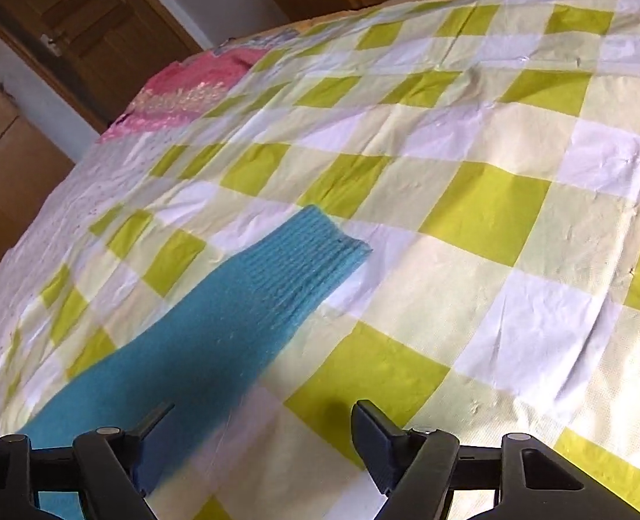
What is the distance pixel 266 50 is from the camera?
0.666 meters

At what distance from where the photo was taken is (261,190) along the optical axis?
0.342 m

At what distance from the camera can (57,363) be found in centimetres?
33.9

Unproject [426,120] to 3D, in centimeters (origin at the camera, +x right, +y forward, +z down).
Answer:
(7.5, 28.6, -9.8)

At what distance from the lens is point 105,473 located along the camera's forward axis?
66 mm

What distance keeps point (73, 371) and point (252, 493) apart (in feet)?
0.780

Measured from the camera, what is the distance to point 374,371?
182 millimetres

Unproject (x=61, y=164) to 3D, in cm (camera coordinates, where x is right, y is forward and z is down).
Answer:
(-132.0, 193.7, -53.1)

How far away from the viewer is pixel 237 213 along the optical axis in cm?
33.8

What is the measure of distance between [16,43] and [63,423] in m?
2.784

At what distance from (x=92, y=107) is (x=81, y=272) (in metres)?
2.478

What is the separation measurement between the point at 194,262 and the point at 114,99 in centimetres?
249.0

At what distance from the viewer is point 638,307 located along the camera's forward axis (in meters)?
0.138

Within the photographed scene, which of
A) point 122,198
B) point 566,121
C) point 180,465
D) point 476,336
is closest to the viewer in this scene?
point 476,336

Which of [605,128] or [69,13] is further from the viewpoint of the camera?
[69,13]

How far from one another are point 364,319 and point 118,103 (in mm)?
2656

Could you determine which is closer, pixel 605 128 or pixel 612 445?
pixel 612 445

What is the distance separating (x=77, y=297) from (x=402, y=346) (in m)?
0.355

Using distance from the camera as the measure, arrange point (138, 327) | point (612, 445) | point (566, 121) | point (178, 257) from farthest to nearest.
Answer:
point (178, 257)
point (138, 327)
point (566, 121)
point (612, 445)

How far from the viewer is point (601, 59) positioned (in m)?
0.227

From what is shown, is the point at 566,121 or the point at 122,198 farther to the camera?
the point at 122,198

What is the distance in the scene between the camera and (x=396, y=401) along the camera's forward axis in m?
0.168

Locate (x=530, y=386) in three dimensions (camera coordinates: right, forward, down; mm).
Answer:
(80, 144, 45)
